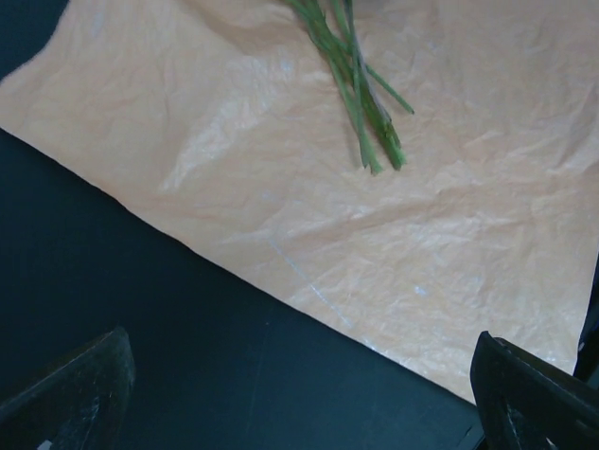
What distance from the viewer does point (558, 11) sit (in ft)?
1.457

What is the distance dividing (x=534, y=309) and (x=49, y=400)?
0.341 metres

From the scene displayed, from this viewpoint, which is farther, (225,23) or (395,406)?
(225,23)

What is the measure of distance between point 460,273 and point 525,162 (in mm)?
140

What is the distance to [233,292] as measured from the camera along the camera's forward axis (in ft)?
0.961

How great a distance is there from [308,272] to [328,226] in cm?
4.3

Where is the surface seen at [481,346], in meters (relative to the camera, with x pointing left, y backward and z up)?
(-0.045, -0.091, -0.030)

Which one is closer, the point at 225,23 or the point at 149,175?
the point at 149,175

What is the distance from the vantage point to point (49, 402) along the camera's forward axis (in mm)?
65

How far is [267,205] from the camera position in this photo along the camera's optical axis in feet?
1.045

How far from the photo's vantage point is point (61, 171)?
0.319 metres

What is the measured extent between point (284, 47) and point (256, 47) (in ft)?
0.093

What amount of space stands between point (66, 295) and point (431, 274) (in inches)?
11.43

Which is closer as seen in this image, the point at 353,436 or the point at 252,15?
the point at 353,436

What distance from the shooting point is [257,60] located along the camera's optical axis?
1.161 feet

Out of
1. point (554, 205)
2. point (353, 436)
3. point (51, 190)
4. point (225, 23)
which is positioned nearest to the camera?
point (353, 436)

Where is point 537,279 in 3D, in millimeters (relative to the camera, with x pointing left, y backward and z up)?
(-205, -316, -47)

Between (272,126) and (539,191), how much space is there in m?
0.261

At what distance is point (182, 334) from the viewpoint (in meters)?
0.278

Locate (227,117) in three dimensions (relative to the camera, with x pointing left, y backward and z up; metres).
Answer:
(0.066, -0.340, 0.098)

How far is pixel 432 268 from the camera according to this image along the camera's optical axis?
312 mm

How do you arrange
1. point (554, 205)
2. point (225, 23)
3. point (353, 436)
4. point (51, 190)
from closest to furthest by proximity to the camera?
point (353, 436) → point (51, 190) → point (554, 205) → point (225, 23)

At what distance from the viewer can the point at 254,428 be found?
25.9 centimetres
